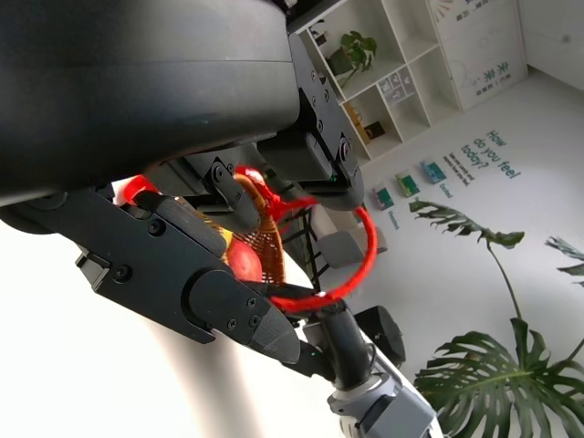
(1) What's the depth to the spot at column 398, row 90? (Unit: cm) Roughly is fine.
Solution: The spot at column 398, row 90 sits about 380 cm away.
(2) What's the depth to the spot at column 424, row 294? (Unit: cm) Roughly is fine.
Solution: The spot at column 424, row 294 sits about 286 cm away.
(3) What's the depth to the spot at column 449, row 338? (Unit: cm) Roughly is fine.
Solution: The spot at column 449, row 338 sits about 257 cm away.
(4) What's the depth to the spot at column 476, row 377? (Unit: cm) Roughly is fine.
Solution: The spot at column 476, row 377 sits about 141 cm away.
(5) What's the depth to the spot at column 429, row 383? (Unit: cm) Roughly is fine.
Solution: The spot at column 429, row 383 sits about 142 cm away.
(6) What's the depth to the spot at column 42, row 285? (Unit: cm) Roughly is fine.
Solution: The spot at column 42, row 285 sits about 28 cm away.
